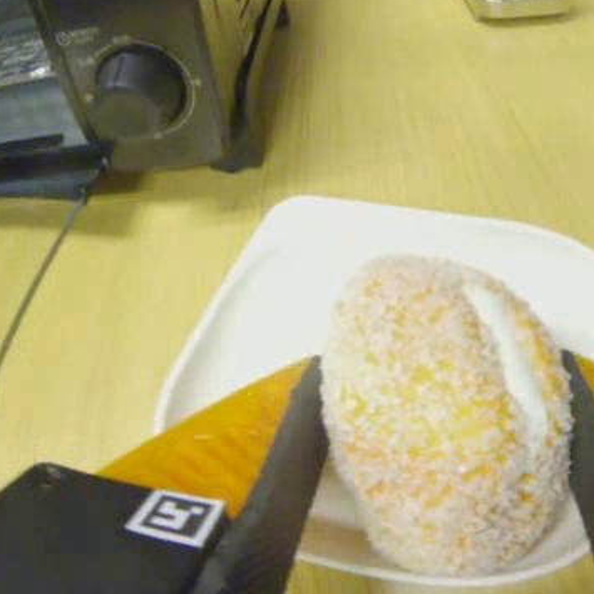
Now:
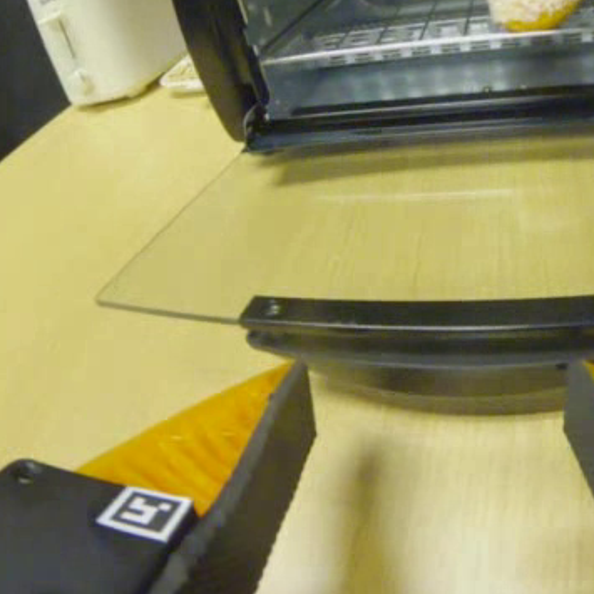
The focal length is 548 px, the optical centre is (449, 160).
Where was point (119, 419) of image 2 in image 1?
out of view
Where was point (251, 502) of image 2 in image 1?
on the gripper
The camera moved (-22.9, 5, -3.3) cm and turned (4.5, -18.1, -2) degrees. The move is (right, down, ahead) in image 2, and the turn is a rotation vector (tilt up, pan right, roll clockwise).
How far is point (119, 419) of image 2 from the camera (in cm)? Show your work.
Same point in image 1: out of view, so can't triangulate
Estimated depth ≈ 18.2 cm
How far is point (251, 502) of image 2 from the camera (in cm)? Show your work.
Same point in image 1: it moves with the camera, so can't triangulate
Estimated depth ≈ 8.1 cm
